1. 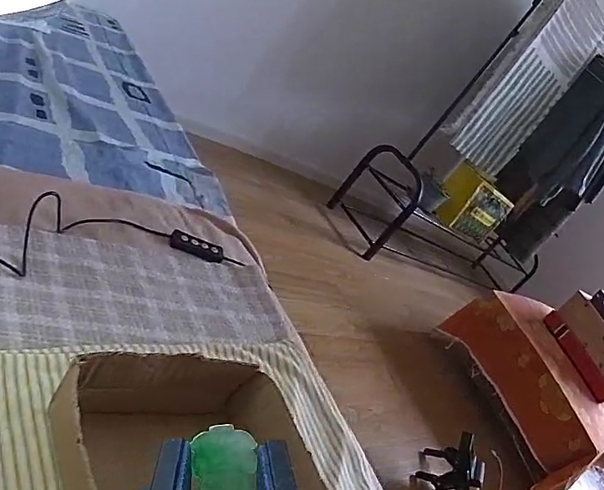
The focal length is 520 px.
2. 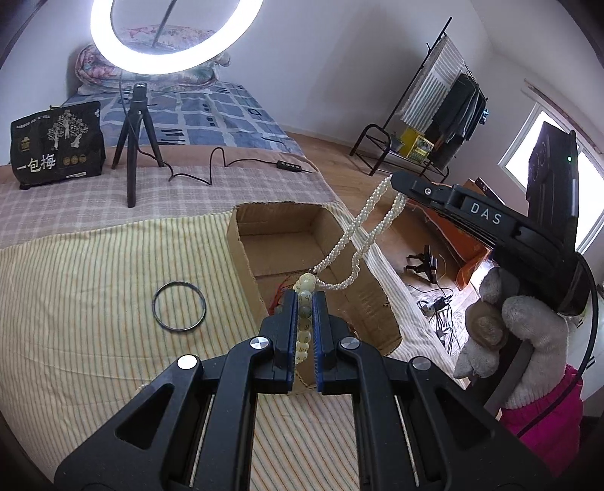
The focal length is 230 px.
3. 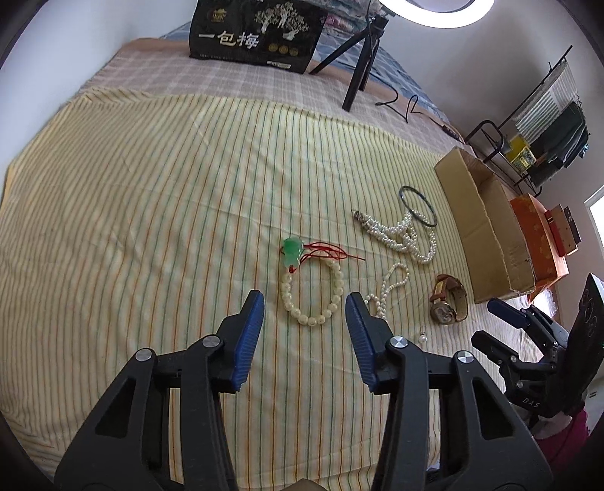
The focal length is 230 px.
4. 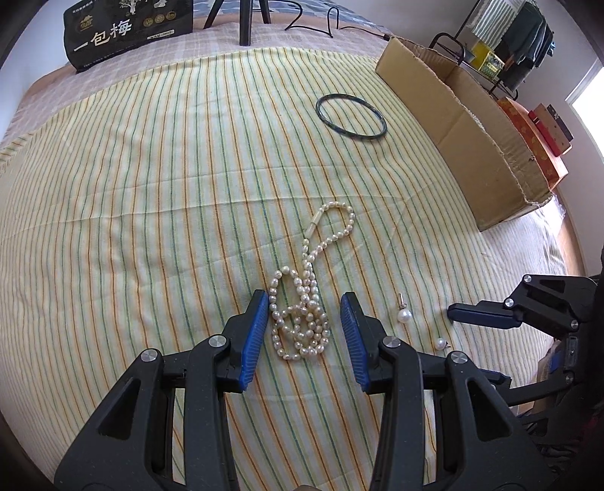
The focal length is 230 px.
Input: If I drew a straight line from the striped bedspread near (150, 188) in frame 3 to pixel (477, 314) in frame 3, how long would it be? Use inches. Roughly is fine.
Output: 16 inches.
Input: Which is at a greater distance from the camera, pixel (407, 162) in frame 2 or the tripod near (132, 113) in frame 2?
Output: Pixel (407, 162) in frame 2.
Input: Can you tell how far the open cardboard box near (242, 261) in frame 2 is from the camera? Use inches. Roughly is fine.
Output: 11 inches.
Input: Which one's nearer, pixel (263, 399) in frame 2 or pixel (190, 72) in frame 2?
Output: Pixel (263, 399) in frame 2.
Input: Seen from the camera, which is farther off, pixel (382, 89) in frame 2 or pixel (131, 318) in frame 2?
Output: Pixel (382, 89) in frame 2.
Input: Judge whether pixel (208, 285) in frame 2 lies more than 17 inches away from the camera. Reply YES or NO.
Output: NO.
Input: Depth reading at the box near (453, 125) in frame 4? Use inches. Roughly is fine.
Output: 7 inches.
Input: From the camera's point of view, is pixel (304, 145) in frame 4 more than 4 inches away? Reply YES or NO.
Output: YES.
